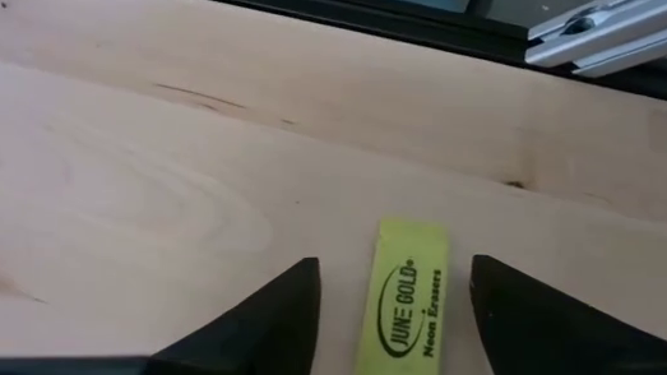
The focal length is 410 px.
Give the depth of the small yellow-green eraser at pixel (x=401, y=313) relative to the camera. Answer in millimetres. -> 116 mm
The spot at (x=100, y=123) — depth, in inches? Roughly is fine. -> 6 in
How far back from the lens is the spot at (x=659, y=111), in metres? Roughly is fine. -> 0.15 m
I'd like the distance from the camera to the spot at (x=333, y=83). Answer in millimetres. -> 159 mm
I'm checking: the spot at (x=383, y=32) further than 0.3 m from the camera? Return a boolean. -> false
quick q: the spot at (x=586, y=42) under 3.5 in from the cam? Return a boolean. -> false
